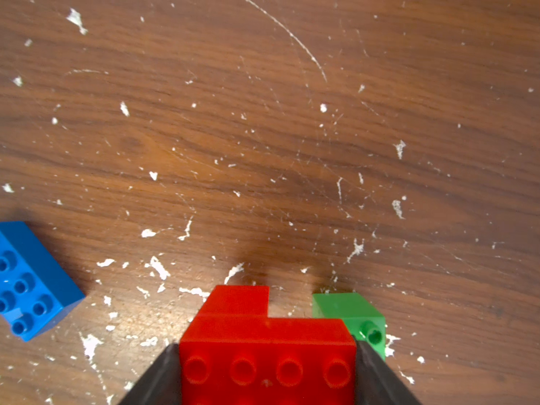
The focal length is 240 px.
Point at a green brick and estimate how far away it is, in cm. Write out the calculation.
Position in the image: (346, 306)
Opposite edges: (316, 293), (384, 335)
Size in pixels = sqrt((384 - 316)^2 + (335 - 293)^2) = 80 px
Physical size ≈ 4.5 cm
Depth = focal length * physical size / size in pixels = 240 * 4.5 / 80 = 13.5 cm
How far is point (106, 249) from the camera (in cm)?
16.7
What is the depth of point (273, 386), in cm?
8.4
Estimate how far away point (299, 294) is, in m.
0.167
